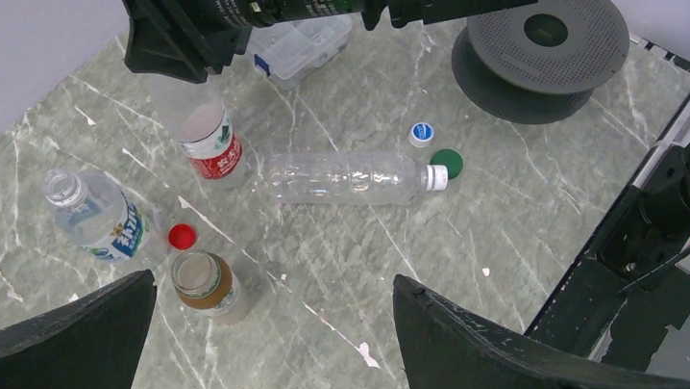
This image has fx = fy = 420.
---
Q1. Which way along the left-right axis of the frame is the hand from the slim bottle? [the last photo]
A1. Right.

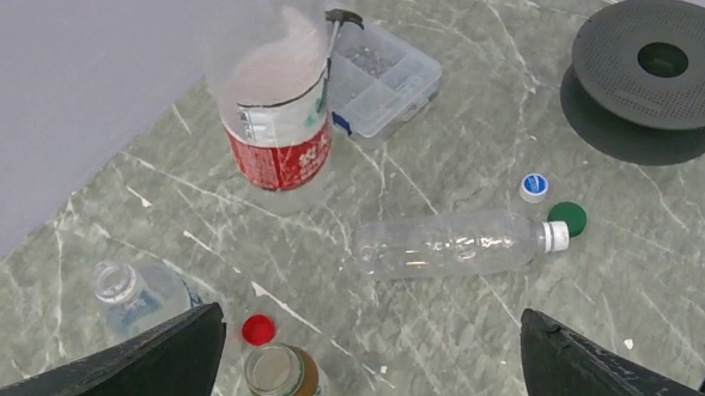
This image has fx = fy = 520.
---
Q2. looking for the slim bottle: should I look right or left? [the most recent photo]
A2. Right.

